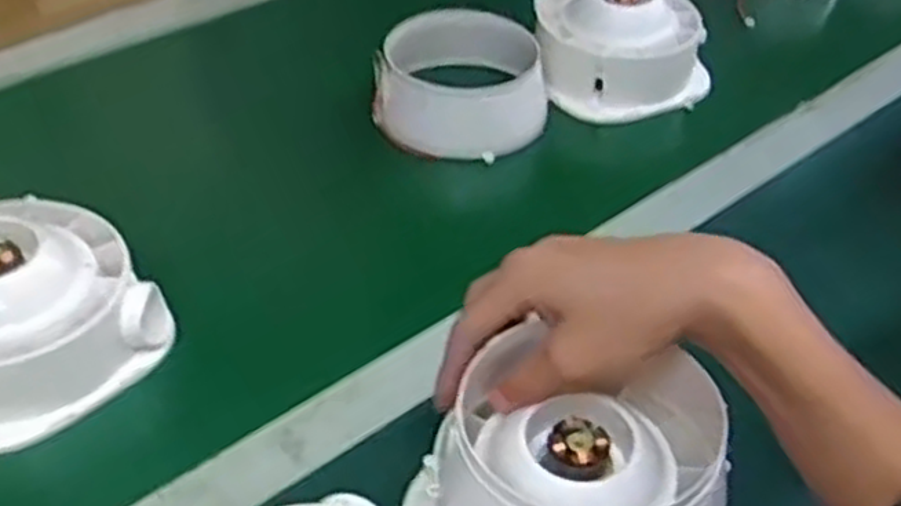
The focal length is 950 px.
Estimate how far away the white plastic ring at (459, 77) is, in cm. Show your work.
Edge pixels: (372, 98), (548, 97)
Physical span ≈ 13.2 cm
Apparent span = √((548 - 372)² + (98 - 97)²) = 176 px
Depth = focal length × physical span / apparent span = 950 × 13.2 / 176 = 71.2 cm
